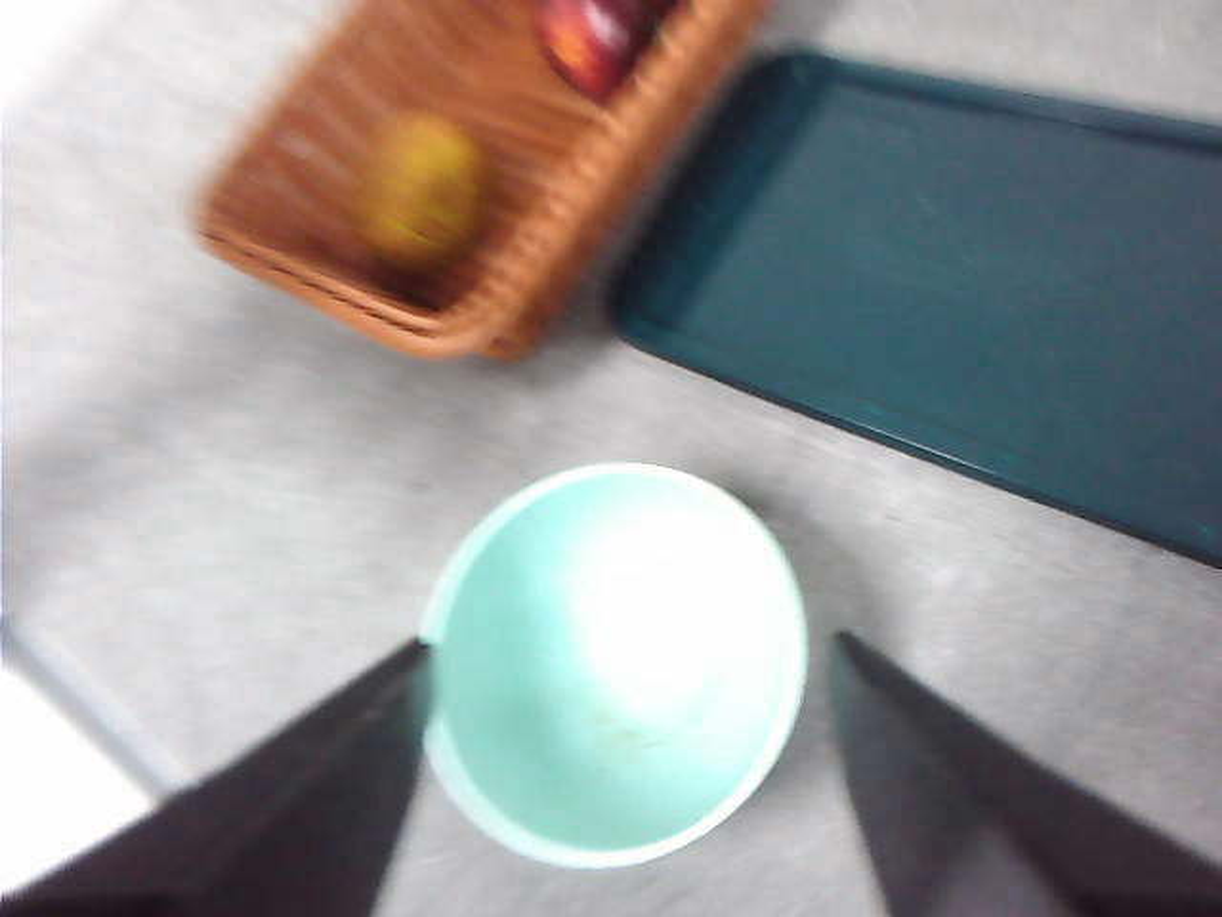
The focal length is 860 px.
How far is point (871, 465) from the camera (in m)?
0.312
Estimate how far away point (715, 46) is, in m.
0.366
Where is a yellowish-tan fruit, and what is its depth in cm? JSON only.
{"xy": [424, 186], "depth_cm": 36.8}
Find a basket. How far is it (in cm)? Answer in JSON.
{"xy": [478, 172], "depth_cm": 38.1}
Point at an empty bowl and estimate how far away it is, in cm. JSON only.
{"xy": [611, 660], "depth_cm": 31.3}
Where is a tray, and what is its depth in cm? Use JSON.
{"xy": [955, 287], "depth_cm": 32.7}
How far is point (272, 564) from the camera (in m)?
0.377
